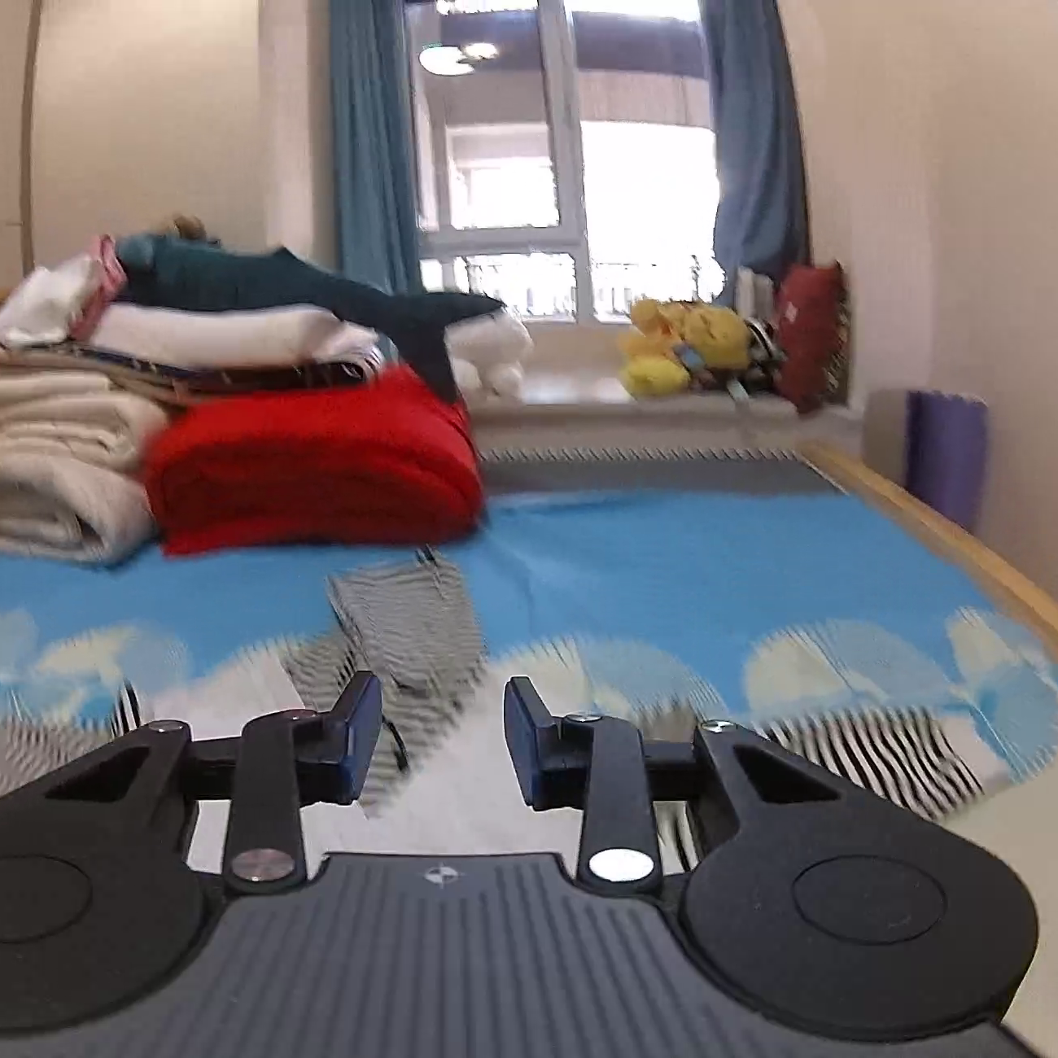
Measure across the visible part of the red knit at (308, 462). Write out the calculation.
Physical span ≈ 25.6 cm
Opposite edges: (296, 392), (323, 541)
Span in the image = √((323 − 296)² + (541 − 392)²) = 151 px
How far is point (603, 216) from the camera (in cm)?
192.2
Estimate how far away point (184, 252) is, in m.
1.068
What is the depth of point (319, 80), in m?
1.525
